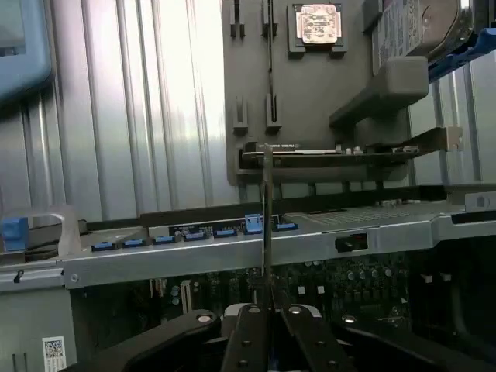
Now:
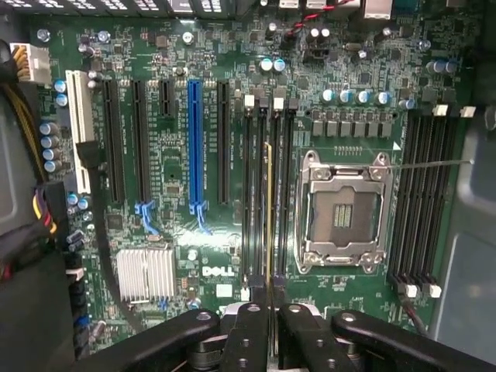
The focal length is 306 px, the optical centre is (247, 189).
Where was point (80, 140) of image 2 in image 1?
hidden
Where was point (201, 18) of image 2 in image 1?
hidden
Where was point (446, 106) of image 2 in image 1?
[431, 276]
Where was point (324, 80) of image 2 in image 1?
[346, 264]
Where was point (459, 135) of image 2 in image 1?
[445, 287]
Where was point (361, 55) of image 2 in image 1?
hidden
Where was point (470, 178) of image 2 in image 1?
[462, 318]
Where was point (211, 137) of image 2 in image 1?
hidden
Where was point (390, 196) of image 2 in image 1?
hidden
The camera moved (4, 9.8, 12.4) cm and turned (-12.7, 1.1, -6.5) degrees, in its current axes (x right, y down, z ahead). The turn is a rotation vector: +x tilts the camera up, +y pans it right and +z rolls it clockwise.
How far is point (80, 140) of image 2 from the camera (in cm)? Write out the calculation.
Same point in image 1: hidden, so can't triangulate
Estimated depth ≈ 21.6 cm
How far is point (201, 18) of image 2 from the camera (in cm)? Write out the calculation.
Same point in image 1: hidden, so can't triangulate
Estimated depth ≈ 21.2 cm
